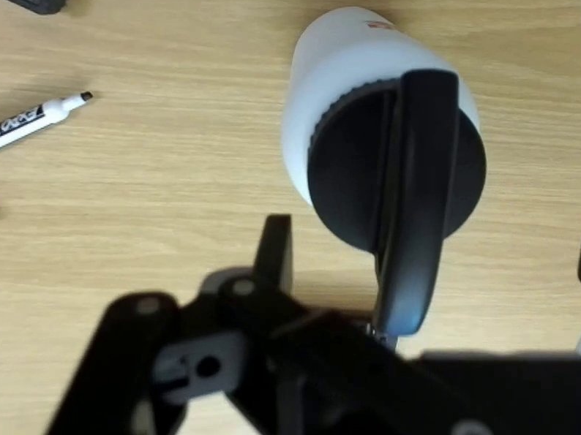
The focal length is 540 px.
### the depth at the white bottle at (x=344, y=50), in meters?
0.228

